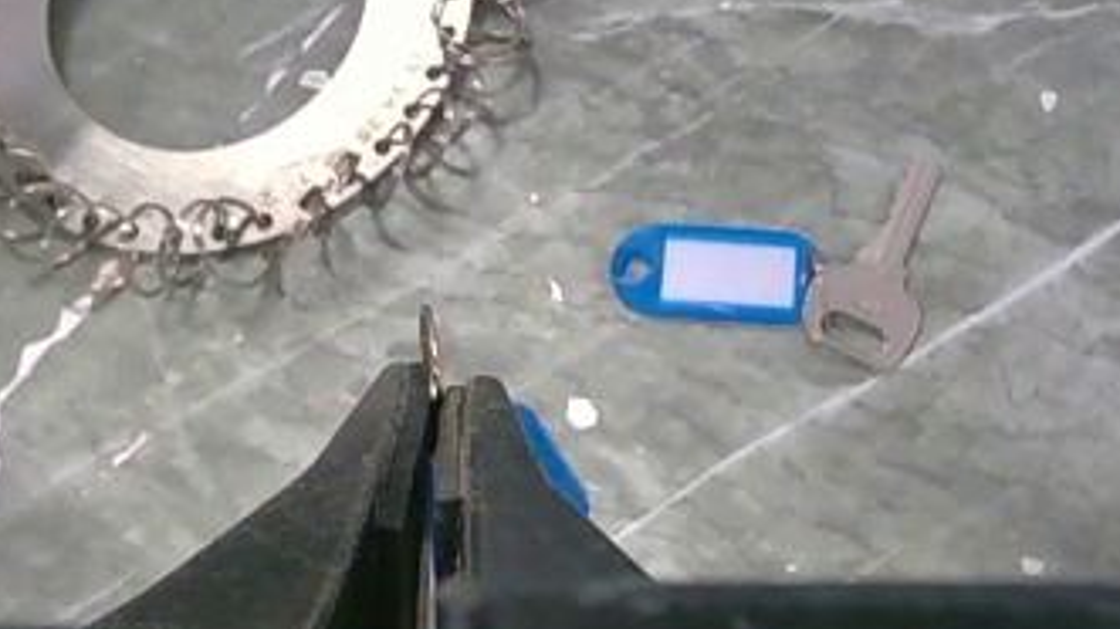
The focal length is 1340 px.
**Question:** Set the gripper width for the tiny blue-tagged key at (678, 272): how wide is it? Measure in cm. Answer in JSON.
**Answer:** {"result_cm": 2.2}

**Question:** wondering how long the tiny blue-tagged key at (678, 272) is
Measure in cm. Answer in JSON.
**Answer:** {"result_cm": 4.5}

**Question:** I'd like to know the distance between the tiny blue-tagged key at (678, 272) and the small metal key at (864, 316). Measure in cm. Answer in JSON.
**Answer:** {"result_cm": 4.2}

